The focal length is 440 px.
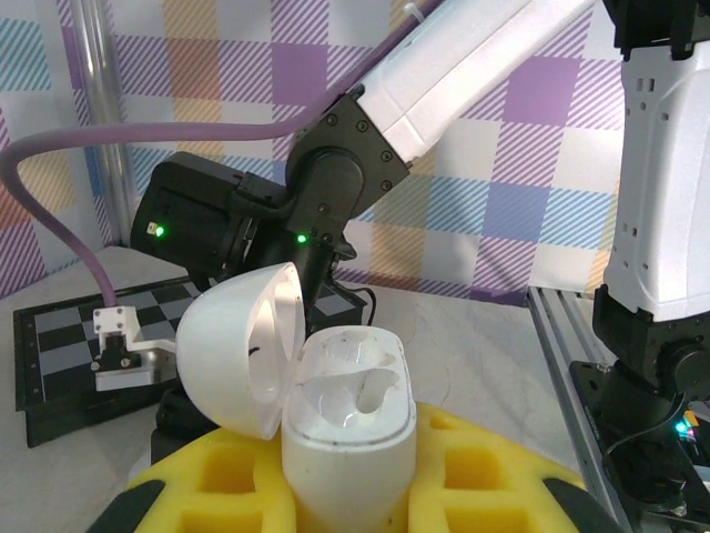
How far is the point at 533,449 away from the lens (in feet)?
1.28

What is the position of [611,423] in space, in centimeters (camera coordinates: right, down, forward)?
(24.4, 14.4, 40.0)

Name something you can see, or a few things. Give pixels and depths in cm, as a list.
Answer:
- white charging case (350, 428): 5.9 cm

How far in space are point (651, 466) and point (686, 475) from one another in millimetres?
30

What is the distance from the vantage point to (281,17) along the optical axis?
638 millimetres

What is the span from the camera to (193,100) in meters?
0.71

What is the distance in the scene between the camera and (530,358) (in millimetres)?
524

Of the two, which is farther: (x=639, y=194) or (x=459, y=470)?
(x=639, y=194)

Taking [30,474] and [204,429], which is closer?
[204,429]

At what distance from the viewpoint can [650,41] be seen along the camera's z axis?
0.28m

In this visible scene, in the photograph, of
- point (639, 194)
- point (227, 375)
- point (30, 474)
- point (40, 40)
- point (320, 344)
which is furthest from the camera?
point (40, 40)

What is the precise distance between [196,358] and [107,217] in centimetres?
85.0

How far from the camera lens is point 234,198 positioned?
0.26 m

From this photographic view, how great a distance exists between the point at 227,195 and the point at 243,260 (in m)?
0.05

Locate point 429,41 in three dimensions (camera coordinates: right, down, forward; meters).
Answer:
(0.044, -0.124, 0.237)

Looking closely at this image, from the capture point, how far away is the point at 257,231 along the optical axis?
11.30 inches

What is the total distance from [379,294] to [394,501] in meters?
0.59

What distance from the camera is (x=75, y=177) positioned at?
0.71 metres
